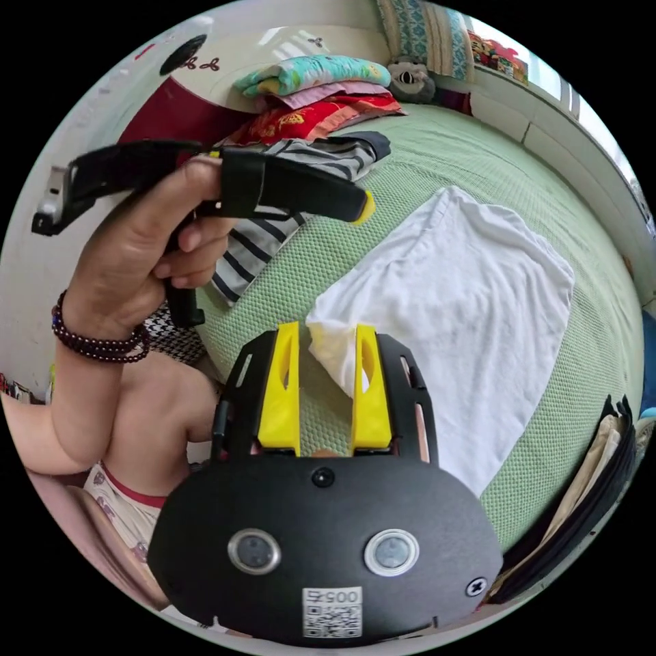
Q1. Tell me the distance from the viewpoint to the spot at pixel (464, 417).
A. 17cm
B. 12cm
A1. A. 17cm

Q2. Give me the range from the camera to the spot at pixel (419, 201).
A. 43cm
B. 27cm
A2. B. 27cm

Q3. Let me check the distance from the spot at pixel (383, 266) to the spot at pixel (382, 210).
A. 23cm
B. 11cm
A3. B. 11cm

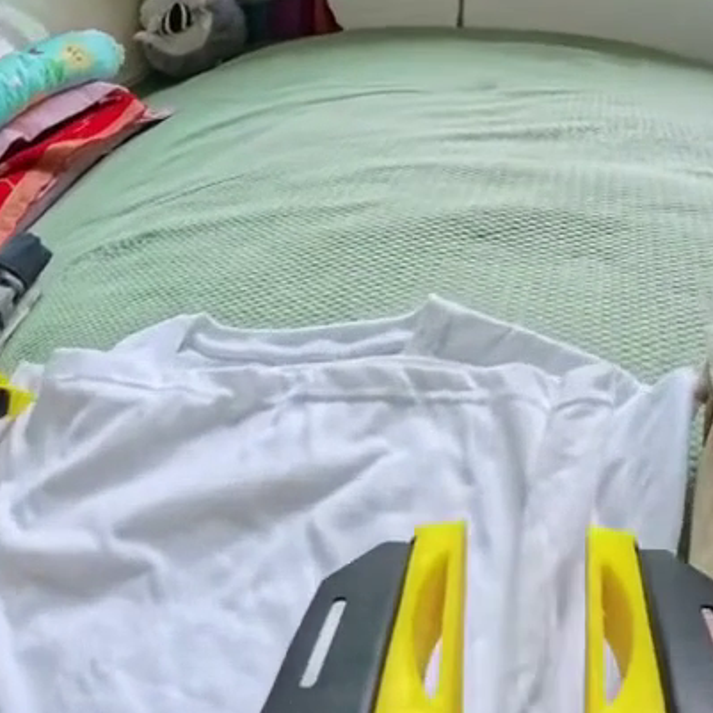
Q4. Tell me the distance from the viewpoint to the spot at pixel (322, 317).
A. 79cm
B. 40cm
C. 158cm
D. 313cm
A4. B. 40cm

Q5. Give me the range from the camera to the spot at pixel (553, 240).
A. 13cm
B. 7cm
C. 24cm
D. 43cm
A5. D. 43cm

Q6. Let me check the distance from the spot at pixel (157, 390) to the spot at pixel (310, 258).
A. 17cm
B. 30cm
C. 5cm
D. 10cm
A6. A. 17cm

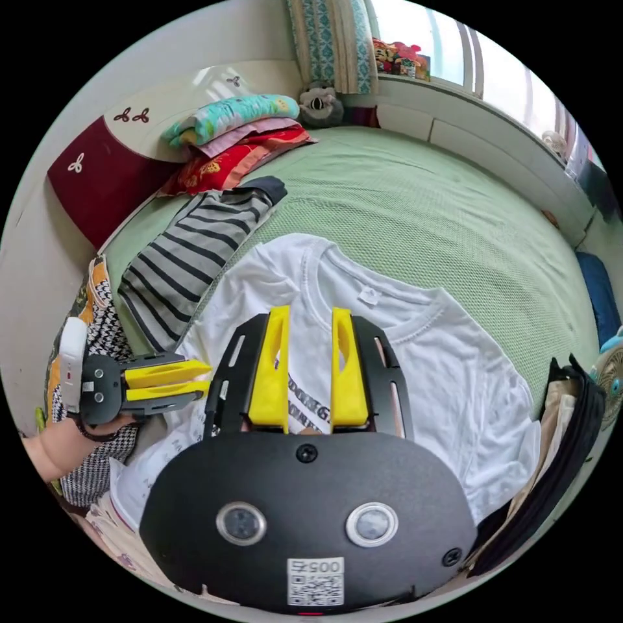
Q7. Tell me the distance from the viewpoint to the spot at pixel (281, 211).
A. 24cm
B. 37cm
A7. B. 37cm

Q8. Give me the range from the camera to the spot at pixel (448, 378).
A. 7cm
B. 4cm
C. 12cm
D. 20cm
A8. D. 20cm

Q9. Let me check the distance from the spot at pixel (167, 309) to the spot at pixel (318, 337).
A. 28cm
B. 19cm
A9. A. 28cm

